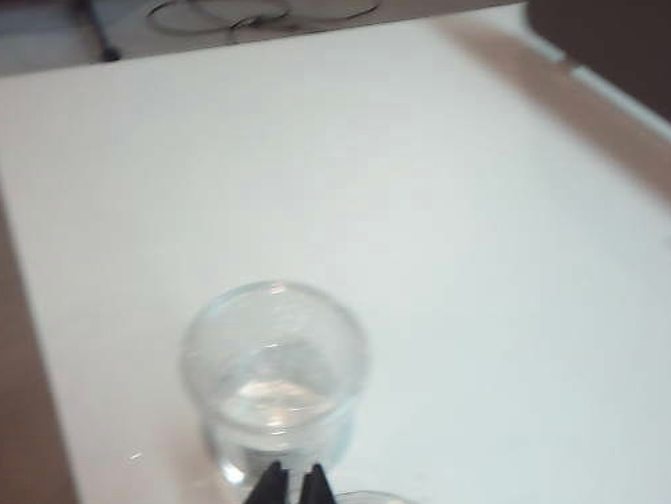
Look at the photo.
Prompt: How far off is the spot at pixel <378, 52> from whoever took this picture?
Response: 82.9 centimetres or so.

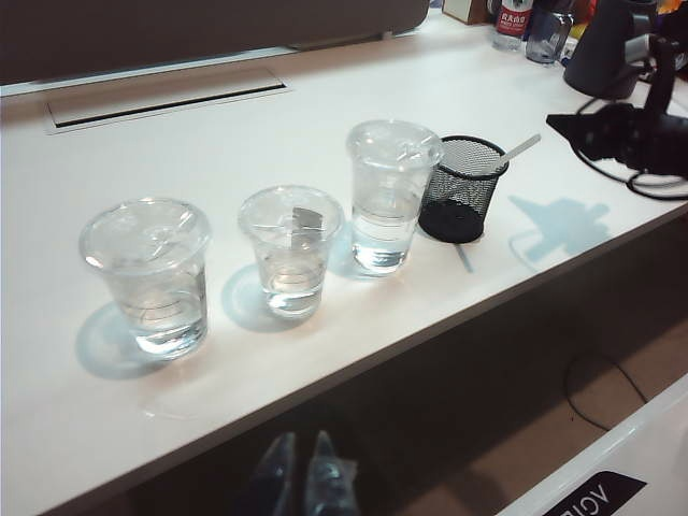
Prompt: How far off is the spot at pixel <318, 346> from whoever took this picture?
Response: 47.0 centimetres or so.

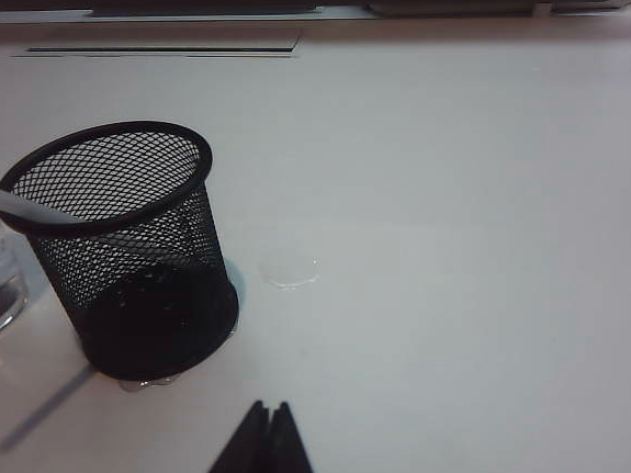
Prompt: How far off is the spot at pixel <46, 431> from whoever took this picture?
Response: 22.8 centimetres or so.

